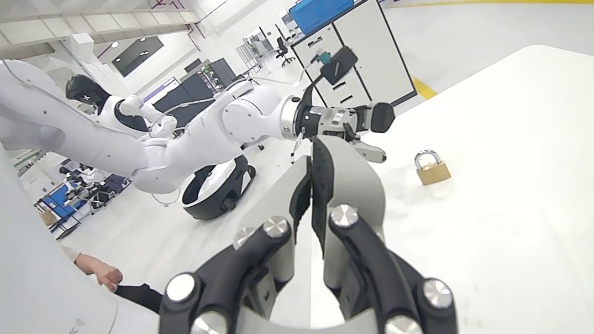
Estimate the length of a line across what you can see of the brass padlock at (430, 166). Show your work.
Real size: about 4.0 cm
Endpoints: (418, 173), (442, 161)
Size in the image = sqrt((442 - 418)^2 + (173 - 161)^2) = 27 px
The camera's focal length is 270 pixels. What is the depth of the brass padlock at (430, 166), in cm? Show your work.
Distance from the camera = focal length * real size / size in the image = 270 * 4.0 / 27 = 40.0 cm
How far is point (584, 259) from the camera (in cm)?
23.8
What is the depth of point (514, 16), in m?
2.48
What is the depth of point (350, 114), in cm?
43.8
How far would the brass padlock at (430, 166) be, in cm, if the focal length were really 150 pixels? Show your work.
Distance from the camera = focal length * real size / size in the image = 150 * 4.0 / 27 = 22.2 cm
